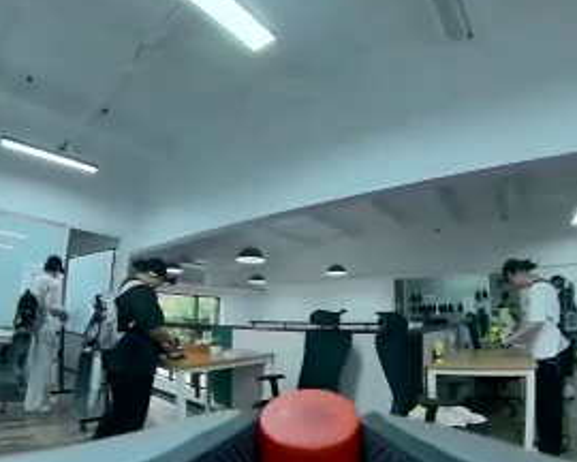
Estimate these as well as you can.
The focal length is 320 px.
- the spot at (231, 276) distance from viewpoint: 19.2 feet
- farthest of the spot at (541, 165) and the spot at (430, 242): the spot at (430, 242)
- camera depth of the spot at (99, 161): 16.6 feet
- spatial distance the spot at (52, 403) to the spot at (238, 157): 11.9 feet
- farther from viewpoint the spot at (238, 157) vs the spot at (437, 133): the spot at (238, 157)
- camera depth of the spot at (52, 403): 9.8 feet
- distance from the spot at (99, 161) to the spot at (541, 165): 19.4 feet
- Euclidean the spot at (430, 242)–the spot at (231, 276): 11.7 feet
